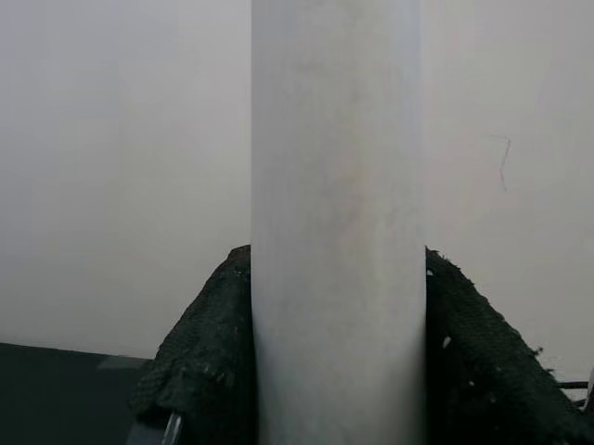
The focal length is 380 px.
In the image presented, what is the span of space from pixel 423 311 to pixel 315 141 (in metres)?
0.037

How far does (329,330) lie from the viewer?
0.202ft

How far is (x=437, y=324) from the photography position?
0.066 m

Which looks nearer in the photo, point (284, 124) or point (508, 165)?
point (284, 124)

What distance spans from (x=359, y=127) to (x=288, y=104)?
12 millimetres

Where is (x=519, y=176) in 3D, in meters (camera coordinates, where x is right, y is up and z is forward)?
(0.322, 0.068, 0.547)

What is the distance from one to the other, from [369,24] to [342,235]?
3.4cm

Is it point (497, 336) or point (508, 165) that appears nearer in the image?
point (497, 336)

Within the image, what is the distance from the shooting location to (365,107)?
0.197 ft

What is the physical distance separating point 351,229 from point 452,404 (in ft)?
0.109

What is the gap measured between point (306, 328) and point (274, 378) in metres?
0.013

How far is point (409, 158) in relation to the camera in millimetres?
64

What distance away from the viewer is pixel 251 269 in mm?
72

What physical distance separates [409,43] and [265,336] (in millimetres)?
57

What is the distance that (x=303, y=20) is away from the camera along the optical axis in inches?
2.39

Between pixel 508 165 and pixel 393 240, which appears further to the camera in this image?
pixel 508 165

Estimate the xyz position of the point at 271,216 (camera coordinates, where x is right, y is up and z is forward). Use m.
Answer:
(-0.005, 0.001, 0.065)

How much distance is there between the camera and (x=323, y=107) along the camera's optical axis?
0.197 ft

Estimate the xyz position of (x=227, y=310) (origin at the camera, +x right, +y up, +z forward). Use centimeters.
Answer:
(-1.2, -1.5, 6.5)

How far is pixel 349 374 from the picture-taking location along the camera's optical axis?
62mm

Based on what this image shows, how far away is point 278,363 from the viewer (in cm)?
6.6
